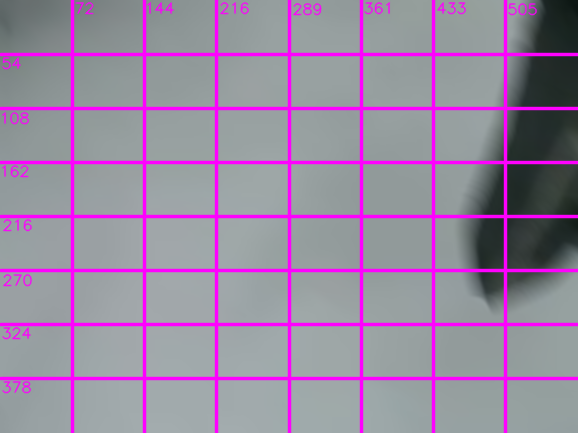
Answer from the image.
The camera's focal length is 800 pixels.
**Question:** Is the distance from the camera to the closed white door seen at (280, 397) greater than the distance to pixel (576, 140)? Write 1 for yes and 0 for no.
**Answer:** 1

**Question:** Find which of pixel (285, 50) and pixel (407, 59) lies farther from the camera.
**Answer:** My answer is pixel (285, 50).

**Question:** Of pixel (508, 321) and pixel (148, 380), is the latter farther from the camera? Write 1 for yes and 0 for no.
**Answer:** 1

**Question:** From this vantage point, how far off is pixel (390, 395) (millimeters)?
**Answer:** I'd say 249 mm.

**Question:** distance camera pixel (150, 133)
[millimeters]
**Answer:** Looks like 436 mm.

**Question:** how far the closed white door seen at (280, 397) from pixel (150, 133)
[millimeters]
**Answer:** Close to 207 mm.

